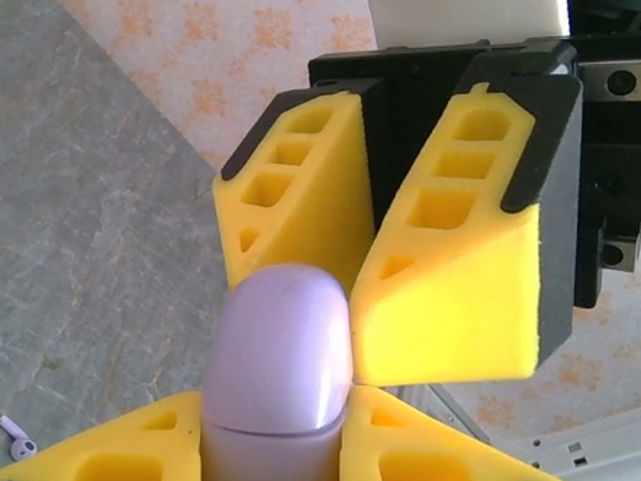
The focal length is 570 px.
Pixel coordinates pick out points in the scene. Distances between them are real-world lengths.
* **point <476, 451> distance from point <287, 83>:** 66 centimeters.
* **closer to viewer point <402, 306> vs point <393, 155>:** Point <402, 306>.
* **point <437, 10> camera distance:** 15 centimeters.
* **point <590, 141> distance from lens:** 15 centimeters.
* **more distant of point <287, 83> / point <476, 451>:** Point <287, 83>.
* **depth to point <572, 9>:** 19 centimeters.
